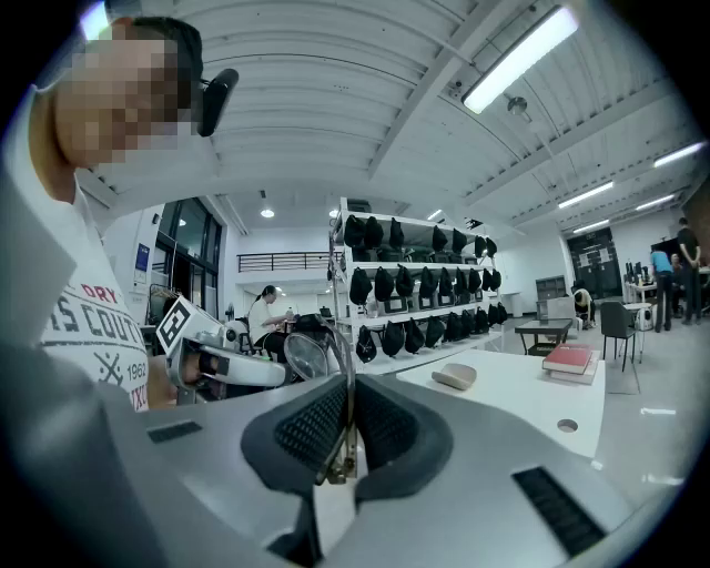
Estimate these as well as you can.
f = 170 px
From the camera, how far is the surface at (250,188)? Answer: 5.5 ft
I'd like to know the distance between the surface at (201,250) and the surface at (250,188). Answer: 13.1 ft
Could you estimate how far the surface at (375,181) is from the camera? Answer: 6.7 ft
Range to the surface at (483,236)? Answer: 5.6 ft
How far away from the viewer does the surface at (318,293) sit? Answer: 19.3 ft
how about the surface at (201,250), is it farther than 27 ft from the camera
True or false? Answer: False
